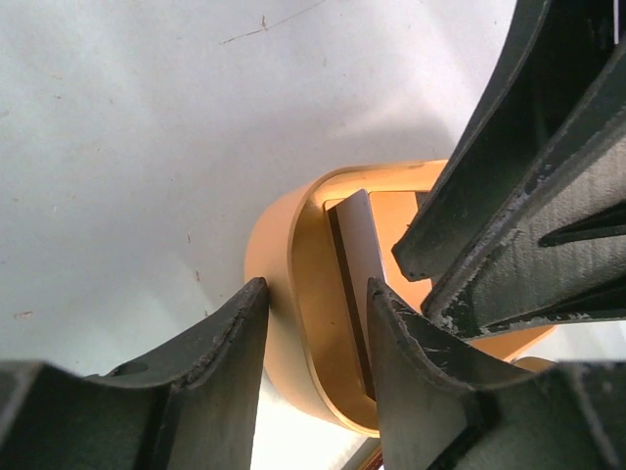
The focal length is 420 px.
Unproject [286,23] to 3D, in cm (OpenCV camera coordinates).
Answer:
(-1.3, -10.7, 21.2)

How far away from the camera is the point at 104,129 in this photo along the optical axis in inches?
6.09

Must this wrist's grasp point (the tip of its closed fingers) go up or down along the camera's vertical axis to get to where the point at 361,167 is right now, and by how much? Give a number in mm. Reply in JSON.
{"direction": "up", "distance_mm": 45}

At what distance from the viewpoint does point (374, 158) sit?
0.759 ft

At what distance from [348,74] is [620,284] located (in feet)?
0.573

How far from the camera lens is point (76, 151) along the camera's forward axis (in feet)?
0.486

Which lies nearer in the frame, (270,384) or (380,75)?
(270,384)

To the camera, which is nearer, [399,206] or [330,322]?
[330,322]

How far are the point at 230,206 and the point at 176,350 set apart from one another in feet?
0.329

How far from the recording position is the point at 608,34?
0.111 meters

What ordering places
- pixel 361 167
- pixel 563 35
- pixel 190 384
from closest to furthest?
pixel 190 384, pixel 563 35, pixel 361 167

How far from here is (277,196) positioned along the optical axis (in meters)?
0.191

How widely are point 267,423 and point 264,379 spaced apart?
17 mm

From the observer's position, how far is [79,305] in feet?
0.460

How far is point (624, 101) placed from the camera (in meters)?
0.079

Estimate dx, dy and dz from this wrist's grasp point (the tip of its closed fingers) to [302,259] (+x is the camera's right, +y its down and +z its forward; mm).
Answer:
(-6, -8, 29)

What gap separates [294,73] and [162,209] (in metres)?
0.098

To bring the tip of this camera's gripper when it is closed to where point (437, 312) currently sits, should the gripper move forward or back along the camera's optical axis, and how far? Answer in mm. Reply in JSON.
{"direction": "back", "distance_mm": 44}

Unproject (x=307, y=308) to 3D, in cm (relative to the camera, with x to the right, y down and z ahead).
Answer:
(-0.2, 3.1, 17.4)

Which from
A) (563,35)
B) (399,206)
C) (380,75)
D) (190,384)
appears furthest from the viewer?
(380,75)

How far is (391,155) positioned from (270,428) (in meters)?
0.155

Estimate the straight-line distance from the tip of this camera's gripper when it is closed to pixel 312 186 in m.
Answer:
0.035

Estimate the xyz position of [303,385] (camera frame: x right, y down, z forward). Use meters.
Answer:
(-0.003, 0.051, 0.142)

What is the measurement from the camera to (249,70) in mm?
195

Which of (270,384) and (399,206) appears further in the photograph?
(399,206)

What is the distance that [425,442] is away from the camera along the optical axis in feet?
0.206

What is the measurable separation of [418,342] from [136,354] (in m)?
0.105
